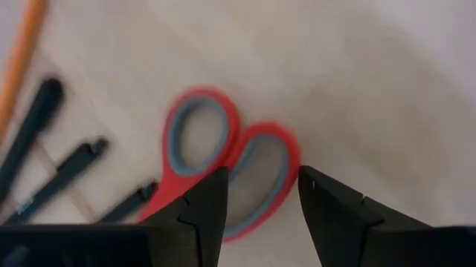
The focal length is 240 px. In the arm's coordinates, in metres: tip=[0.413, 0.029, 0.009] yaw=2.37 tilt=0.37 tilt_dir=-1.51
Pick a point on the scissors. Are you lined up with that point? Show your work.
Scissors: at (230, 156)
Going straight down, the gripper lands at: (265, 169)
Gap right in the image ≈ -0.017 m
Gap up in the image ≈ 0.006 m
Image right, in the arm's axes = (cos(yaw), sin(yaw)) = (cos(2.37), sin(2.37)) = (-0.717, 0.697)
Image up, in the arm's axes = (-sin(yaw), cos(yaw)) = (-0.697, -0.717)
Move = gap right × image right + gap up × image up = -0.017 × (-0.717, 0.697) + 0.006 × (-0.697, -0.717) = (0.008, -0.016) m
Target = tip + move = (0.413, 0.029) + (0.008, -0.016) = (0.421, 0.013) m
Distance to move = √(0.008² + (-0.016)²) = 0.018 m
Lined up (within 0.02 m)? 0.018 < 0.02, so yes
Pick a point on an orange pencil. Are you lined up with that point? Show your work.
Orange pencil: at (33, 13)
Going straight down, the gripper lands at: (265, 169)
Gap right in the image ≈ -0.140 m
Gap up in the image ≈ 0.086 m
Image right, in the arm's axes = (cos(yaw), sin(yaw)) = (cos(2.37), sin(2.37)) = (-0.717, 0.697)
Image up, in the arm's axes = (-sin(yaw), cos(yaw)) = (-0.697, -0.717)
Move = gap right × image right + gap up × image up = -0.140 × (-0.717, 0.697) + 0.086 × (-0.697, -0.717) = (0.040, -0.159) m
Target = tip + move = (0.413, 0.029) + (0.040, -0.159) = (0.453, -0.130) m
Distance to move = √(0.040² + (-0.159)²) = 0.164 m
Lined up (within 0.02 m)? 0.164 ≥ 0.02, so no
